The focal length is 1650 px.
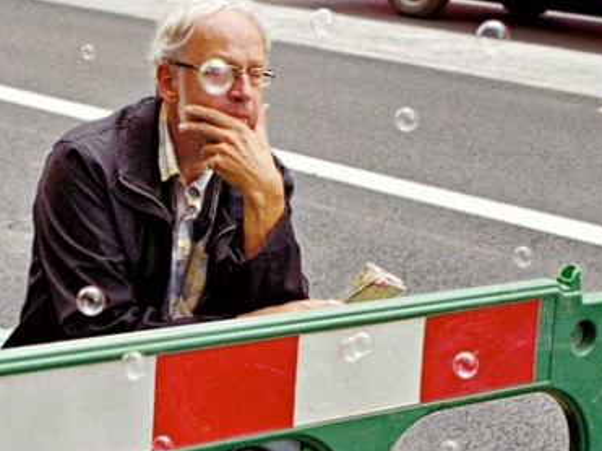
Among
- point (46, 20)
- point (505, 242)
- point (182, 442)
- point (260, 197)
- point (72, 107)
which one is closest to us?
point (182, 442)

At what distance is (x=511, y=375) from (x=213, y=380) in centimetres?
60

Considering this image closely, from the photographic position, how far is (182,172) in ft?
10.5

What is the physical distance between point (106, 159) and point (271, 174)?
31 cm

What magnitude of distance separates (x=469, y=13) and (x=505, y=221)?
8985mm

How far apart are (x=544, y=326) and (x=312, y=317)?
49 centimetres

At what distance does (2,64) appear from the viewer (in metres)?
11.7

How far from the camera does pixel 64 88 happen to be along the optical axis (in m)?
10.9

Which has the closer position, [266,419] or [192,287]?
[266,419]

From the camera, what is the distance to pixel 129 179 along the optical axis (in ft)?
10.1

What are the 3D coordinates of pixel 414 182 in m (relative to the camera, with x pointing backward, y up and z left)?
(-8.78, 0.23, -0.61)

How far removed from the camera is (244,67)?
3.12 m

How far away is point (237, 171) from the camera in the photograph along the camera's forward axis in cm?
305

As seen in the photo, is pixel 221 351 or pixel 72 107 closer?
pixel 221 351

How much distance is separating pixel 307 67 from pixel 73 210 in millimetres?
9629

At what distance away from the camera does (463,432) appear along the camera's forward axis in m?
5.23

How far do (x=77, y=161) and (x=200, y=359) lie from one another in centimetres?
80

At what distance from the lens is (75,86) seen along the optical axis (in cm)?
1099

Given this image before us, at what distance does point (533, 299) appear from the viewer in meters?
2.75

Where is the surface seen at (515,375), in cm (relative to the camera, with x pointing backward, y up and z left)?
(-277, -25, -36)

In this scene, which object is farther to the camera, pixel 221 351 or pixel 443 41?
pixel 443 41

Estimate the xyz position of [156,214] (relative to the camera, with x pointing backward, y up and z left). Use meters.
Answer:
(-3.10, 0.02, 0.27)

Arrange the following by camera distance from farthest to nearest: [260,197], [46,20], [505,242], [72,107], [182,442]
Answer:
1. [46,20]
2. [72,107]
3. [505,242]
4. [260,197]
5. [182,442]
